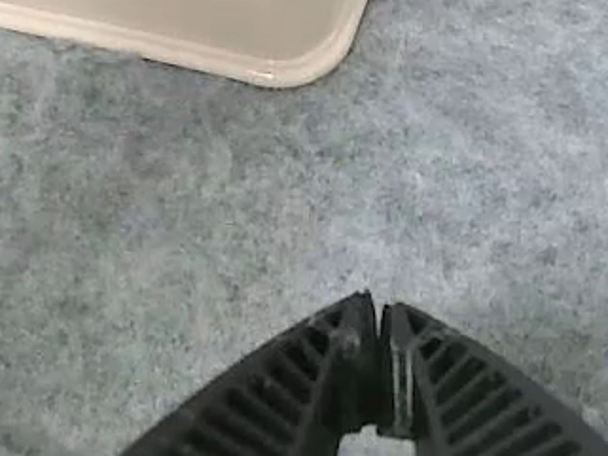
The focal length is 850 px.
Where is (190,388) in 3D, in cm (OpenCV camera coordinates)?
(-2.3, 3.3, 18.4)

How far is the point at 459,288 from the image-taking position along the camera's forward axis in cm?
18.5

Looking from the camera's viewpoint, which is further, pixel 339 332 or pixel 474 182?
pixel 474 182

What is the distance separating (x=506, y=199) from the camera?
192 millimetres

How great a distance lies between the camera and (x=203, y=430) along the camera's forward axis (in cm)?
9.8

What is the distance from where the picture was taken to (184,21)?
206 mm

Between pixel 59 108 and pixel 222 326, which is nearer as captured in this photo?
pixel 222 326

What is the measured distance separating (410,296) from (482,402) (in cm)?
8.1

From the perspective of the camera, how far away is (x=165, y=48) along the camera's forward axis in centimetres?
21.6

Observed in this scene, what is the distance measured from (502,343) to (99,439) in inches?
3.26

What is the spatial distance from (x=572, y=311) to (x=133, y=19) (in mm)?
124

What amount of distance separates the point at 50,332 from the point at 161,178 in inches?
1.59

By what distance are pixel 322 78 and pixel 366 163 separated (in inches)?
1.06

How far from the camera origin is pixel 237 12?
19.7 cm

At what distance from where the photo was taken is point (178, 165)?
0.676ft

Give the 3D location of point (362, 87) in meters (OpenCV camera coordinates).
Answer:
(0.014, -0.034, 0.209)

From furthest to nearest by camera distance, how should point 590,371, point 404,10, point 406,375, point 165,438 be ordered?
point 404,10, point 590,371, point 406,375, point 165,438

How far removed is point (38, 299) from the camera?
197mm

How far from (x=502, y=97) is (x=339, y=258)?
57 mm

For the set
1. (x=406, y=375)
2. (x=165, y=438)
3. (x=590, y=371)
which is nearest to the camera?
(x=165, y=438)

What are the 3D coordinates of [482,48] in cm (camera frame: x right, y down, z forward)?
(4.5, -4.6, 21.0)

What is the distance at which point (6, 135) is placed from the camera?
215 millimetres

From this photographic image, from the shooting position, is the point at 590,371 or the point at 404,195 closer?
the point at 590,371
